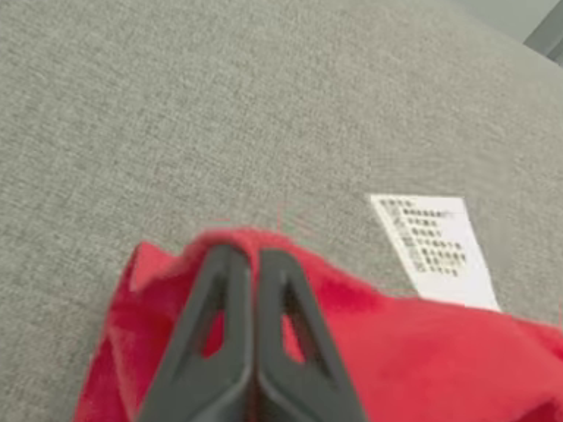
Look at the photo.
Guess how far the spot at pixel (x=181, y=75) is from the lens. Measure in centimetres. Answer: 22.4 centimetres
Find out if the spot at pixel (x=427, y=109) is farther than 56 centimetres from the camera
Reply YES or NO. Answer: NO
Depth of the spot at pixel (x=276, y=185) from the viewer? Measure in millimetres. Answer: 212 millimetres
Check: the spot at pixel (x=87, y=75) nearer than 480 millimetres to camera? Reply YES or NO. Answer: YES
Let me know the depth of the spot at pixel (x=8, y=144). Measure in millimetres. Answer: 177 millimetres
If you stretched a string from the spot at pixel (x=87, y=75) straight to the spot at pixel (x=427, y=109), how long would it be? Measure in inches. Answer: 5.3 inches
